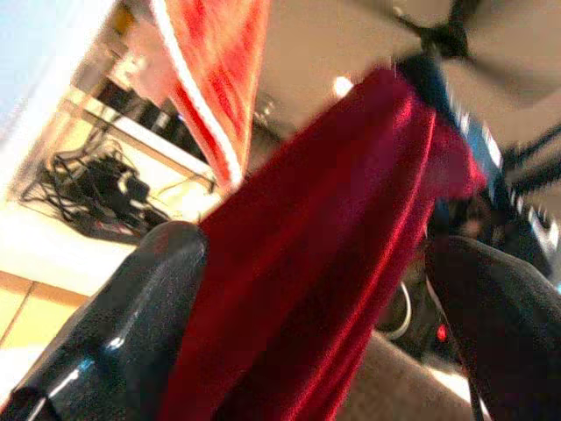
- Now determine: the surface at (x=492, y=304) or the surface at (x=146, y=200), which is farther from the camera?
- the surface at (x=146, y=200)
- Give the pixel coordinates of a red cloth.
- (x=333, y=262)
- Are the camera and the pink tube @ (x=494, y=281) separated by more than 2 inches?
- pink tube not found
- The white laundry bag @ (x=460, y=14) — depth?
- white laundry bag not visible
